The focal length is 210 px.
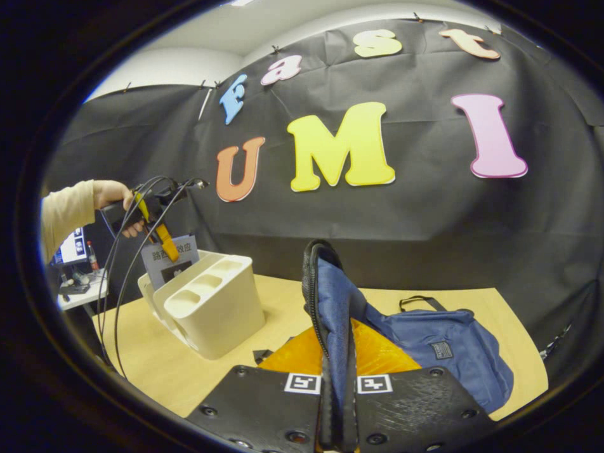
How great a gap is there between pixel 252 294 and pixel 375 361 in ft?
1.283

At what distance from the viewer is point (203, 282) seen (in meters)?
0.413

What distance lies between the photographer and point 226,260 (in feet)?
1.566

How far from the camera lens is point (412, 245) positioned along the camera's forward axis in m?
0.510

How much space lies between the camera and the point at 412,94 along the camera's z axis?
451 millimetres

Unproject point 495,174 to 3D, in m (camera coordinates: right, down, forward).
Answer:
(0.475, -0.174, 0.344)

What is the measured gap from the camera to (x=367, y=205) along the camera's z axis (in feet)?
1.876

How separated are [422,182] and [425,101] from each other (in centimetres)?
30.0

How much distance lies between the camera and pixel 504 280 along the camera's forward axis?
37.3 cm

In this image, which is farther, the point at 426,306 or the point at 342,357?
the point at 426,306

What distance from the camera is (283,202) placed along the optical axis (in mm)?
744

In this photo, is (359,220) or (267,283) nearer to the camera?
(359,220)

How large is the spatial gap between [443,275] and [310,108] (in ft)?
2.529

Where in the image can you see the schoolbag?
(436,347)

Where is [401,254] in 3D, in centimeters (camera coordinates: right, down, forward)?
(27.8, 8.4, 53.0)

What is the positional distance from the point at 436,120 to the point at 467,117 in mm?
100

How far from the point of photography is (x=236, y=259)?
0.468m

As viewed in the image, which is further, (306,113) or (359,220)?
(306,113)
